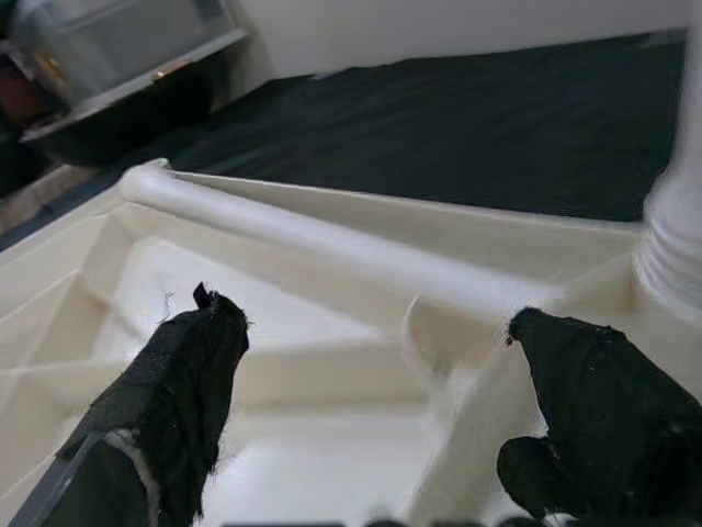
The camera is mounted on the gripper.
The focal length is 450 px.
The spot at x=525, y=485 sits 9.0 cm from the camera.
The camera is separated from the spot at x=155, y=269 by 27.3 cm.
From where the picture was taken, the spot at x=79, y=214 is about 33.3 cm away.
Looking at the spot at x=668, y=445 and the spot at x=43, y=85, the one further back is the spot at x=43, y=85.
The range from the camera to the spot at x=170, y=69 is 63.7 cm.
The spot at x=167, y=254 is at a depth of 28.3 cm.
